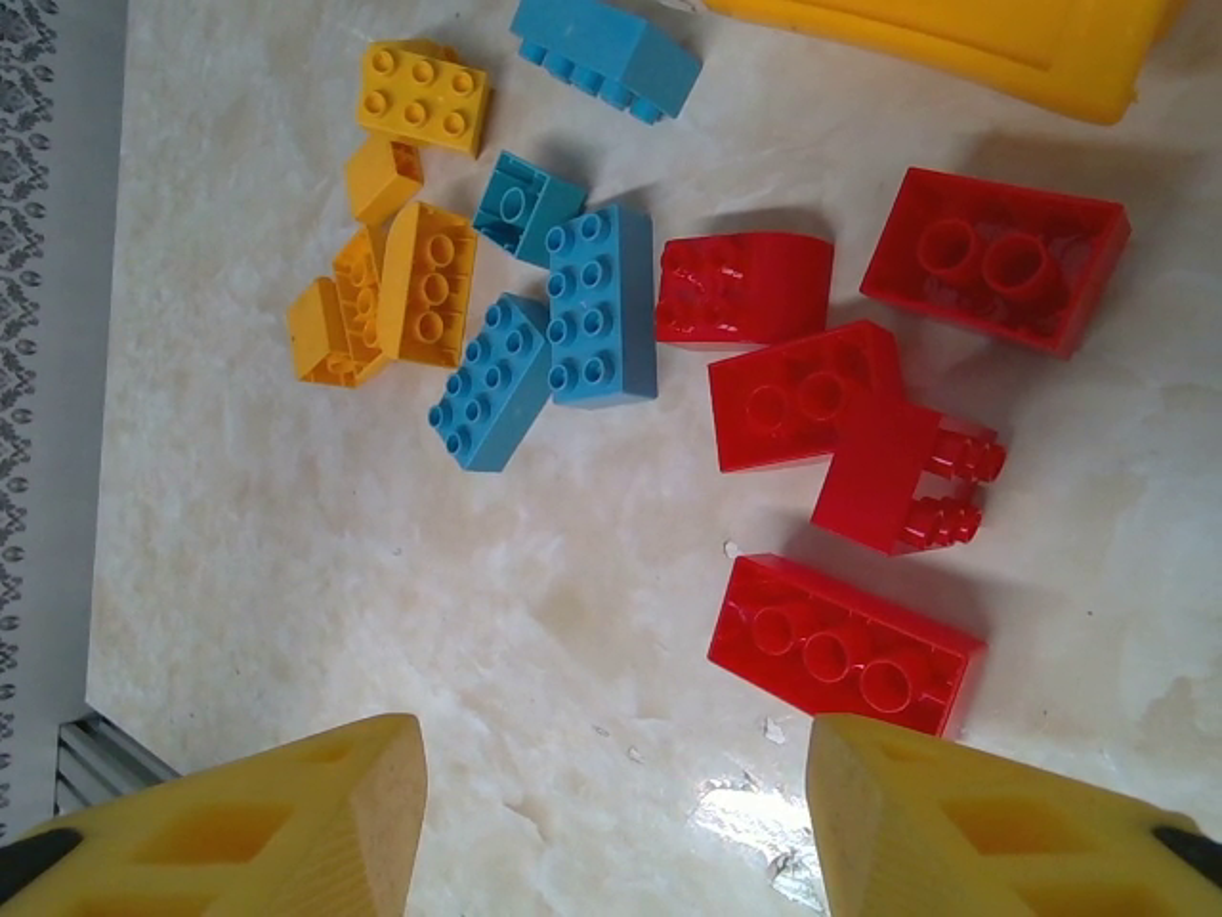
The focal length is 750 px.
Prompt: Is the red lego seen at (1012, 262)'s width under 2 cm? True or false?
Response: false

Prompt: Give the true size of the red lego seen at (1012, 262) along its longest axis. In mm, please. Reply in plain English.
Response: The estimated length of the red lego seen at (1012, 262) is 49 mm.

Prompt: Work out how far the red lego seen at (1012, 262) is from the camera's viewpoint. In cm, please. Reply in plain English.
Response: Seen from the camera, the red lego seen at (1012, 262) lies at a depth of 17.0 cm.

